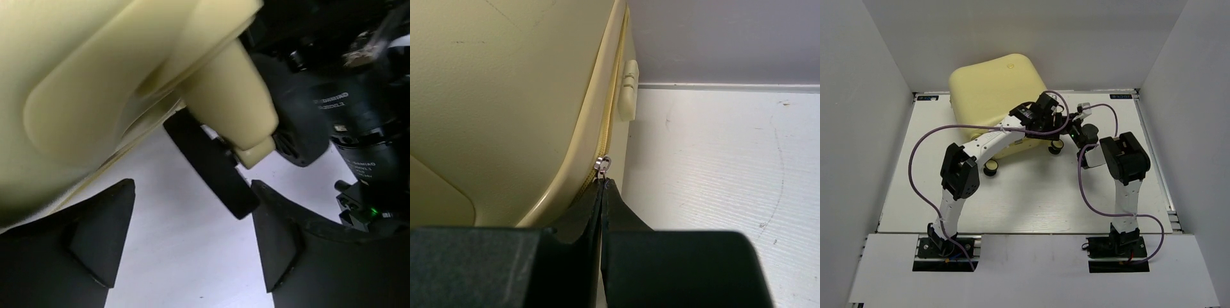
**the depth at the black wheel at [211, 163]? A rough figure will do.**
about 10 centimeters

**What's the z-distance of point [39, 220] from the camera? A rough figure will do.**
about 9 centimeters

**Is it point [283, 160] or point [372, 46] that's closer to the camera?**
point [372, 46]

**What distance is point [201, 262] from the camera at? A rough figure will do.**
about 33 centimeters

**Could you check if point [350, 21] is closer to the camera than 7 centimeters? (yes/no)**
no

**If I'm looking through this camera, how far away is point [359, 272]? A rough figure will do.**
about 5 centimeters

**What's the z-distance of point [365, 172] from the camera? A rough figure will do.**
about 17 centimeters

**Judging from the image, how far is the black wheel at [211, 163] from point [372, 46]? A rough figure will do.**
about 8 centimeters

